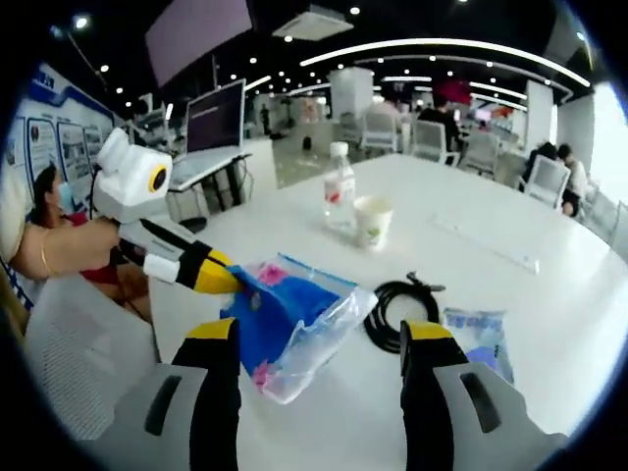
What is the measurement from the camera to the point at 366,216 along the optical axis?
0.332 m

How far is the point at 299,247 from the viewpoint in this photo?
1.285ft

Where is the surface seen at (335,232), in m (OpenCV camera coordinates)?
(0.035, 0.001, 0.428)

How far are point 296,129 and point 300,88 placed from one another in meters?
1.218

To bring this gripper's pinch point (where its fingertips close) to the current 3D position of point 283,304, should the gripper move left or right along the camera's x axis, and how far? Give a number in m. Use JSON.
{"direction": "left", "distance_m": 0.037}

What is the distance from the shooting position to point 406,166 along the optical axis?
2.704 ft

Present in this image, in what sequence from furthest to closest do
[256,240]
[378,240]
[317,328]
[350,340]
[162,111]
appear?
[162,111] → [256,240] → [378,240] → [350,340] → [317,328]

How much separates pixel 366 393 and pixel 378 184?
23.34 inches

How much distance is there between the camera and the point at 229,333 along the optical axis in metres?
0.086

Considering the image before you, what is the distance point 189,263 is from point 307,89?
580.8cm

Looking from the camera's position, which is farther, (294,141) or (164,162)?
(294,141)

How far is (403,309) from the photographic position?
0.253m

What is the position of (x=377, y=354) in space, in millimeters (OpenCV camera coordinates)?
(68, 142, 204)

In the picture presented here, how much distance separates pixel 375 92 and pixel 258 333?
5.668 m

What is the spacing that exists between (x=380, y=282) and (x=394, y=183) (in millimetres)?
442

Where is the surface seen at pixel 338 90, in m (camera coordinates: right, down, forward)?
(0.500, -3.537, 4.351)

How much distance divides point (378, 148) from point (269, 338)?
292.2cm

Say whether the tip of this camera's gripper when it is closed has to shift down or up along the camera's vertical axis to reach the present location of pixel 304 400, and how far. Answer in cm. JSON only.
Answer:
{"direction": "down", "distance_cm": 12.0}

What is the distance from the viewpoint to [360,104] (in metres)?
4.240

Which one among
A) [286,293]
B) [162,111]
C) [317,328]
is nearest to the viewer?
[317,328]

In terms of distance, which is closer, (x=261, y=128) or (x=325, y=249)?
(x=325, y=249)

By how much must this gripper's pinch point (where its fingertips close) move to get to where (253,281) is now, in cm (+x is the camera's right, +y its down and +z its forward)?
(-6.5, -1.4, 3.8)

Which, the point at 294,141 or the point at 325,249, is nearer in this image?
the point at 325,249

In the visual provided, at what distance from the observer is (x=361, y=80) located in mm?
4018

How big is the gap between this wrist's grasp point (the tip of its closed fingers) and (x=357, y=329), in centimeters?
13.5

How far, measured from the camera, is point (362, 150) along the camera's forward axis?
2805 mm

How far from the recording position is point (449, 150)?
1.913m
